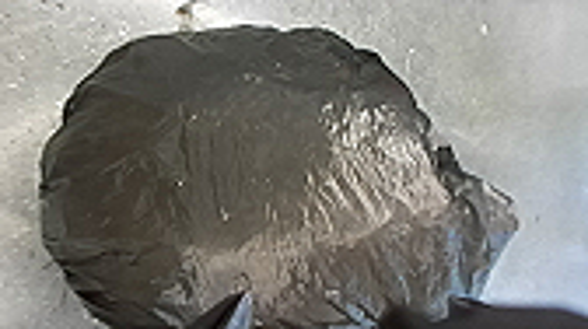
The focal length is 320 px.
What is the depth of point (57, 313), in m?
0.332
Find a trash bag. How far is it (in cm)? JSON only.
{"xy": [253, 176], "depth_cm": 18.4}
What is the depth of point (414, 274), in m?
0.208
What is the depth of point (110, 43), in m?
0.349
